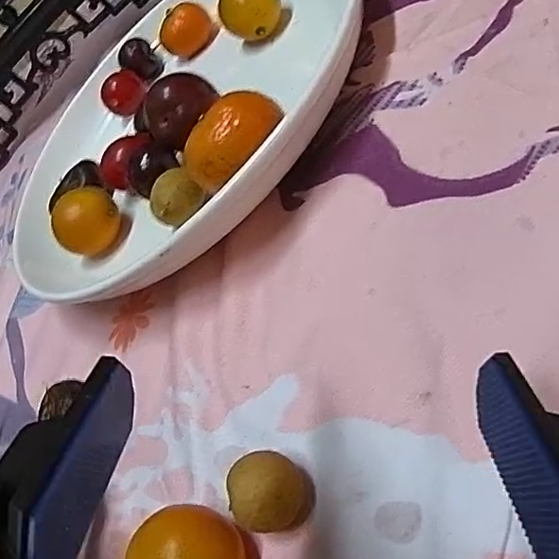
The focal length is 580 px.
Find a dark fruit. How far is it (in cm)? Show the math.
Pixel: (177, 101)
Edge pixels: (153, 136), (195, 75)
Size in the image = sqrt((195 - 153)^2 + (136 - 75)^2) = 74 px
Physical size: about 3.6 cm
Distance = focal length * physical size / size in the image = 580 * 3.6 / 74 = 28.2 cm
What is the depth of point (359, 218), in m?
0.213
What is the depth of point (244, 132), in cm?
21.7
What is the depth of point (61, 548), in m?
0.074
